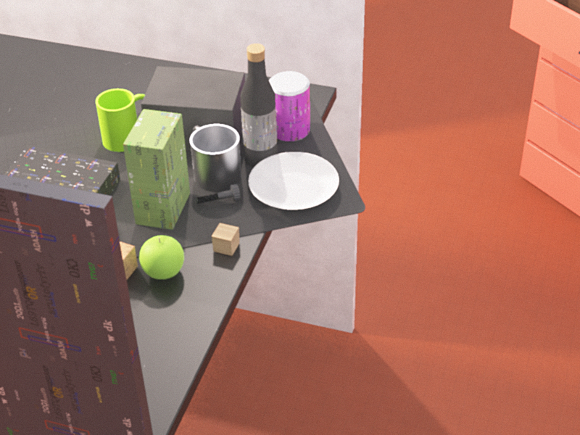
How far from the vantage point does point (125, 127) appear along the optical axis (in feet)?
6.155

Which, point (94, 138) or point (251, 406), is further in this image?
point (251, 406)

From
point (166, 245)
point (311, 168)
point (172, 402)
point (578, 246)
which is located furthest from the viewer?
point (578, 246)

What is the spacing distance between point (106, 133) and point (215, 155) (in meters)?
0.245

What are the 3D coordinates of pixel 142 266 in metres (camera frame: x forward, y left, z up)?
(1.636, 0.231, -0.077)

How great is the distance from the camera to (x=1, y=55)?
216.0cm

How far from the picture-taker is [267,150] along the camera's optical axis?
6.033ft

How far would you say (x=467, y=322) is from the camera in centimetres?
274.9

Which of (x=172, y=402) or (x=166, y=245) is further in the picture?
(x=166, y=245)

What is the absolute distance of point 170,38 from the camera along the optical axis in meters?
2.288

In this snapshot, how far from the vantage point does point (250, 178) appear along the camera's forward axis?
5.925 ft

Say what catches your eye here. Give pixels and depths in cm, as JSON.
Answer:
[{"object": "block", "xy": [225, 239], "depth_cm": 167.5}, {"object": "mug", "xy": [117, 117], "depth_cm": 185.6}]

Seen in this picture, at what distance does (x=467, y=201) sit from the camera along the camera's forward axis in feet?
10.224

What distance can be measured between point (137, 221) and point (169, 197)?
8.7 centimetres

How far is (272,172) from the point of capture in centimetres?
183.8

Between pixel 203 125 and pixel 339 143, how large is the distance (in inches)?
21.39

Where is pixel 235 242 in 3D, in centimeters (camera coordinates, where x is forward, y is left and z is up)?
(169.6, 8.9, -4.1)

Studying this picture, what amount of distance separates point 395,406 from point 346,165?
0.618 meters
